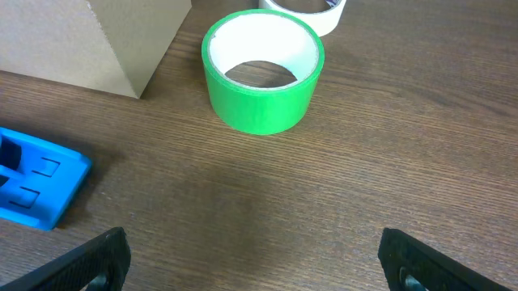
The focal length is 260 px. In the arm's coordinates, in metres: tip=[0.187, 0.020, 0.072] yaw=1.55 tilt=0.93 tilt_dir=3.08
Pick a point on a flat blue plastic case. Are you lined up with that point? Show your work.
Flat blue plastic case: pixel (32, 186)
Spot straight below the gripper: (250, 261)
Error right in the picture ~ -0.148 m
Error up in the picture ~ 0.044 m
Picture right, in the arm's axes = (cos(yaw), sin(yaw)) = (cos(1.55), sin(1.55)) = (0.021, 1.000)
Picture up, in the arm's axes = (-sin(yaw), cos(yaw)) = (-1.000, 0.021)
Move = error right * picture right + error up * picture up = -0.148 * (0.021, 1.000) + 0.044 * (-1.000, 0.021) = (-0.047, -0.147) m
Goal = tip + move = (0.187, 0.020) + (-0.047, -0.147) = (0.140, -0.127) m
Distance to move = sqrt((-0.047)**2 + (-0.147)**2) = 0.154 m
Lined up (within 0.02 m)? 0.154 >= 0.02, so no
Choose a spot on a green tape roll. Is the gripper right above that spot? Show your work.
Green tape roll: pixel (262, 72)
Spot straight below the gripper: (250, 261)
Error right in the picture ~ 0.010 m
Error up in the picture ~ 0.163 m
Picture right, in the arm's axes = (cos(yaw), sin(yaw)) = (cos(1.55), sin(1.55)) = (0.021, 1.000)
Picture up, in the arm's axes = (-sin(yaw), cos(yaw)) = (-1.000, 0.021)
Move = error right * picture right + error up * picture up = 0.010 * (0.021, 1.000) + 0.163 * (-1.000, 0.021) = (-0.163, 0.013) m
Goal = tip + move = (0.187, 0.020) + (-0.163, 0.013) = (0.024, 0.033) m
Distance to move = sqrt((-0.163)**2 + 0.013**2) = 0.164 m
Lined up (within 0.02 m)? 0.164 >= 0.02, so no
